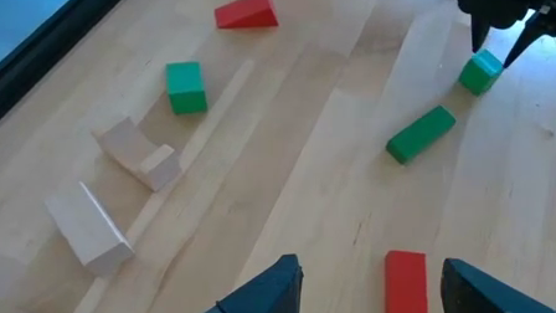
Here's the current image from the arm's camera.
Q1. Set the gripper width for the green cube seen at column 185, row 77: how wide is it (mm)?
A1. I'd say 30 mm.

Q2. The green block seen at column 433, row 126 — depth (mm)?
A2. Its depth is about 398 mm.

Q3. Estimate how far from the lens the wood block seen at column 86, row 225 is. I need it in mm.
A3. The depth is 281 mm.

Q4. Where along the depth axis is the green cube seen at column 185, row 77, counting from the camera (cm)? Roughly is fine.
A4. 37 cm or so.

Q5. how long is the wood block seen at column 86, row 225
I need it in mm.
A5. 68 mm, roughly.

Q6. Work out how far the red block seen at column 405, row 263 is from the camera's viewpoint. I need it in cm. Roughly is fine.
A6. I'd say 33 cm.

